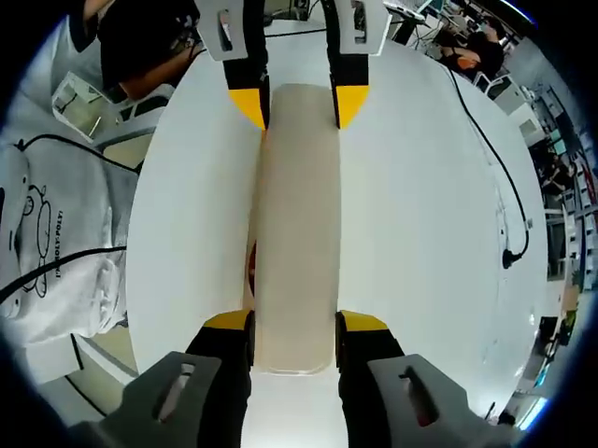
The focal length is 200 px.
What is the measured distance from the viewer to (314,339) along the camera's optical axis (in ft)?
0.365

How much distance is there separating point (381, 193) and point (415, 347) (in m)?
0.195

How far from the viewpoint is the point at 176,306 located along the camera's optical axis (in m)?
0.165

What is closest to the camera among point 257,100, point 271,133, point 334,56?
point 334,56

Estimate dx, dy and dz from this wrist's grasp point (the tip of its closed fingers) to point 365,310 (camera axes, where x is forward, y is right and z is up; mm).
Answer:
(52, 59, -34)

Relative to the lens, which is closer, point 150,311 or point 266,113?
point 266,113

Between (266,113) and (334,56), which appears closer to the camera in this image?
(334,56)

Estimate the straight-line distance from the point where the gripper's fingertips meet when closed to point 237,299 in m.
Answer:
0.084

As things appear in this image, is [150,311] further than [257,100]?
Yes

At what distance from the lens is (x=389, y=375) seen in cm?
4.6

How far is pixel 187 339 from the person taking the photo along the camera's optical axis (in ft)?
0.522

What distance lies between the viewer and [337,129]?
13.8cm

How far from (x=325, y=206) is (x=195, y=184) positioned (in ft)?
0.479

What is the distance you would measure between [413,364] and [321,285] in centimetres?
7.6

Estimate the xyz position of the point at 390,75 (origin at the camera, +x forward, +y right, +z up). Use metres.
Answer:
(0.252, 0.169, 0.270)

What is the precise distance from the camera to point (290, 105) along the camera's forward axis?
143 millimetres

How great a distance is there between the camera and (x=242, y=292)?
0.573 feet

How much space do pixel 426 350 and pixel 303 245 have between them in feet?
0.749

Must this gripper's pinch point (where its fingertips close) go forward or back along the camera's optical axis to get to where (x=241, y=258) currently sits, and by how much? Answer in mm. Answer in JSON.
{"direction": "forward", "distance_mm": 53}

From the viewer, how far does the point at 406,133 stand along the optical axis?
22.5 cm

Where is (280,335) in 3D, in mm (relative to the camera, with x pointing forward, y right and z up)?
(111, -10, -72)

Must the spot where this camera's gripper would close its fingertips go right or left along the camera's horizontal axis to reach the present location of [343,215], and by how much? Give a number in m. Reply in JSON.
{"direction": "right", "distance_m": 0.036}

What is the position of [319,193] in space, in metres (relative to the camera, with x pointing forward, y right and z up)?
(0.127, 0.014, 0.019)

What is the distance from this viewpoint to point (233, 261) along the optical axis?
179 millimetres

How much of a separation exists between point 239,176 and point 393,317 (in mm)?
226

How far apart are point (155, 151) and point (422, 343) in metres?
0.418

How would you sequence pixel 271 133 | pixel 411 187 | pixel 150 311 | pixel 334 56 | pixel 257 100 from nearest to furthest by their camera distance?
pixel 334 56 < pixel 257 100 < pixel 271 133 < pixel 150 311 < pixel 411 187
